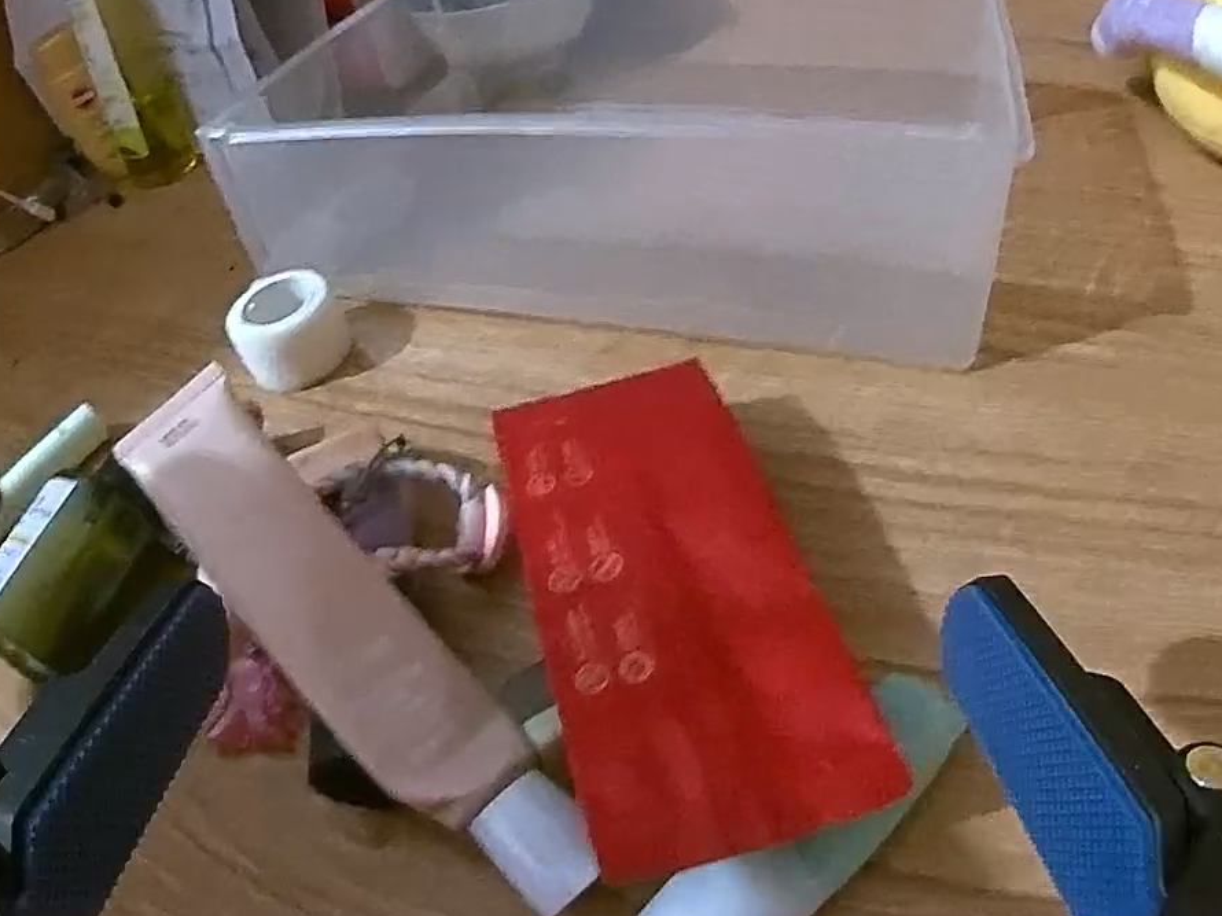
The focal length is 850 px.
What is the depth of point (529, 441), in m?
0.20
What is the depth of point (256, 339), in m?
0.26
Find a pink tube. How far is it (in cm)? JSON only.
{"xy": [324, 607], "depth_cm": 16.0}
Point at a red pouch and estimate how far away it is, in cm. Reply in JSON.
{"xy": [688, 620], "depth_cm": 15.4}
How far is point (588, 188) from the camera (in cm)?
23.1
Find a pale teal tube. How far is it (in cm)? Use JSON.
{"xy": [784, 879], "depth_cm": 12.4}
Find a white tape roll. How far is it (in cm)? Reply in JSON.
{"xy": [289, 328], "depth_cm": 26.2}
